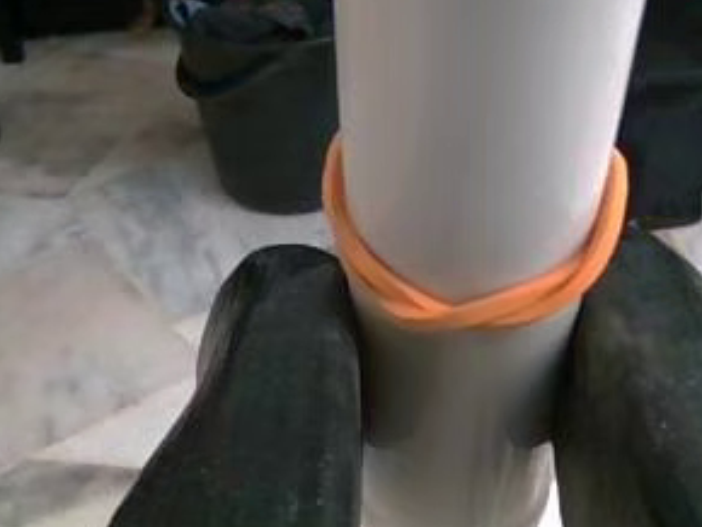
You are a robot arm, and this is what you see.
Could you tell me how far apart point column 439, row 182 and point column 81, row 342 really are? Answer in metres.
Roughly 1.15 m.

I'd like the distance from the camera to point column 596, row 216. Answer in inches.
Roughly 3 in.

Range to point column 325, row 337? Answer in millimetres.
Roughly 75 mm.

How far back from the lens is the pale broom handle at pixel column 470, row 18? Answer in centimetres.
Roughly 6 cm.

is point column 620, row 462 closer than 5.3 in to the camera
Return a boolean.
True

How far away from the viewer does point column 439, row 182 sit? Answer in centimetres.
Roughly 7 cm.

